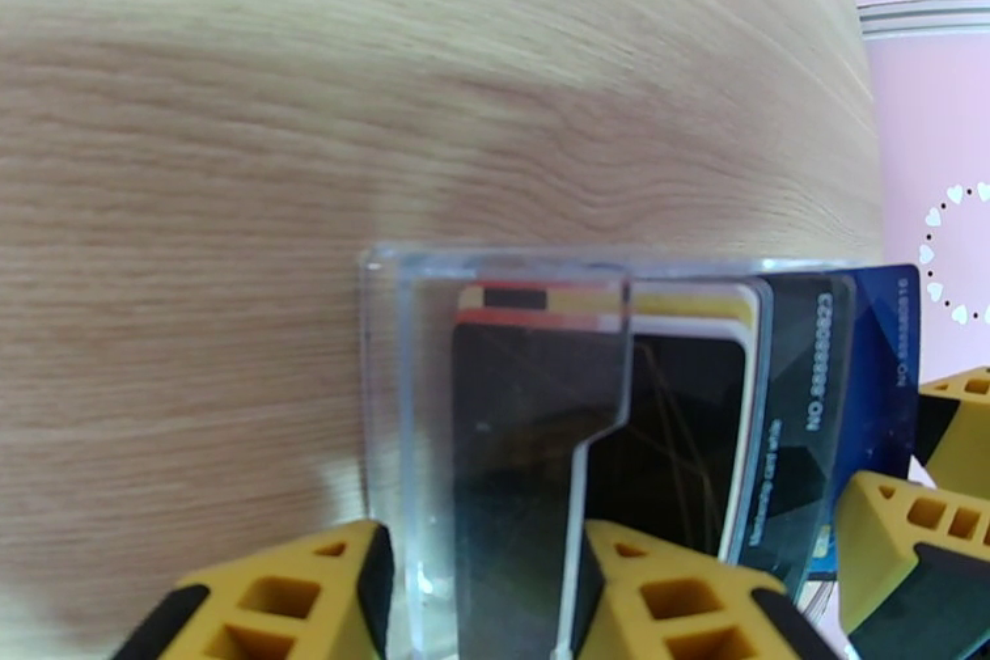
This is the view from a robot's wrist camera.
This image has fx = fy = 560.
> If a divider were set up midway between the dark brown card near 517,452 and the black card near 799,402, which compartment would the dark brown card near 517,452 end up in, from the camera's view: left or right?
left
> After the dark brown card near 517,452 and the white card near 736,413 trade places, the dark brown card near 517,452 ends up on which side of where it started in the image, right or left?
right
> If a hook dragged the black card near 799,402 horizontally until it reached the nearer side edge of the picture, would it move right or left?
right
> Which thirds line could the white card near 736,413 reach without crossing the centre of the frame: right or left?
right
